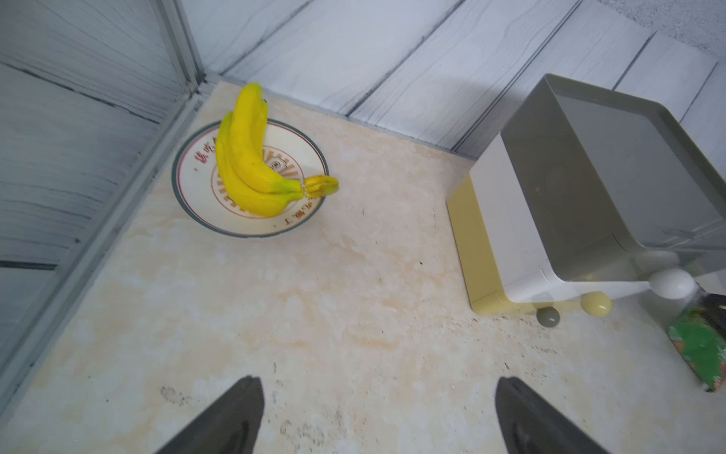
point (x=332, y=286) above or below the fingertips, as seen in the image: above
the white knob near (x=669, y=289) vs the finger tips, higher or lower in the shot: higher
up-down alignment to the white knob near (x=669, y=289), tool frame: down 5.8 cm
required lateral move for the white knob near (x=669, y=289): right
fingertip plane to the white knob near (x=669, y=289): 12.9 cm
